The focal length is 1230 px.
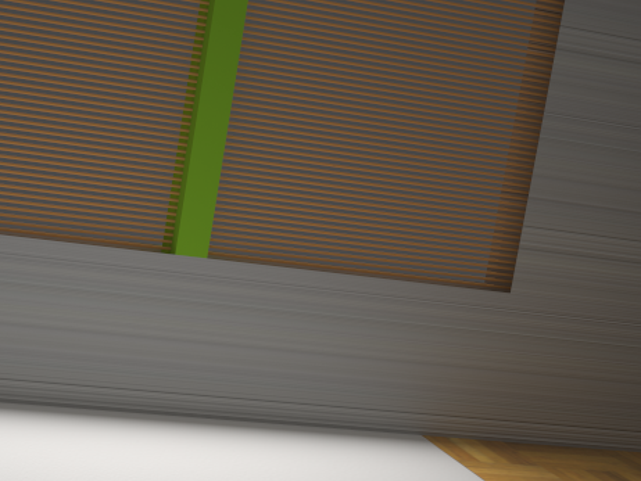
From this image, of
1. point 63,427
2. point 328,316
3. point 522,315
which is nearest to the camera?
point 63,427

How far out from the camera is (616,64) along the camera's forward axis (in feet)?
18.1

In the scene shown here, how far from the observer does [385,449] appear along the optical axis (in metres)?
5.11

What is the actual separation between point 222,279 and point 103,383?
640 millimetres

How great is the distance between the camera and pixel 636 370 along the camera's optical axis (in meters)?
5.81

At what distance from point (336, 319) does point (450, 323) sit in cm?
53

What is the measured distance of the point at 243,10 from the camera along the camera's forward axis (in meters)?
4.84

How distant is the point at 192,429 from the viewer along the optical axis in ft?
16.0

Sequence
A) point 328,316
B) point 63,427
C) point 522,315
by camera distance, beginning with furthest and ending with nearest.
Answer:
point 522,315, point 328,316, point 63,427

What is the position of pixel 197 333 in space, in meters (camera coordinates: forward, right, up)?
(5.00, -0.50, -0.38)

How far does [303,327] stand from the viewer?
16.9 ft

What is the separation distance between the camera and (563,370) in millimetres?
5664

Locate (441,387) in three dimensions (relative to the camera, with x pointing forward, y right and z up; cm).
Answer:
(545, 52, -64)

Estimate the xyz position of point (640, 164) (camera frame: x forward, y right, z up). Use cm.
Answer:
(563, 140, 34)

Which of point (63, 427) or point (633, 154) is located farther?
point (633, 154)

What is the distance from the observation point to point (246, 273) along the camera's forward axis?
16.5 ft

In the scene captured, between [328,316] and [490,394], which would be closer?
[328,316]

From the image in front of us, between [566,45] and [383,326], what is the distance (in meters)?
1.44

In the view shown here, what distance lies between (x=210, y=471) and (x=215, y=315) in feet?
2.67

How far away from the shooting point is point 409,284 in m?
5.31

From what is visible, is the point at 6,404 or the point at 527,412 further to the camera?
the point at 527,412

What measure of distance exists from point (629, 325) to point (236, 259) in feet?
6.00

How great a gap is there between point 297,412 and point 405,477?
63cm
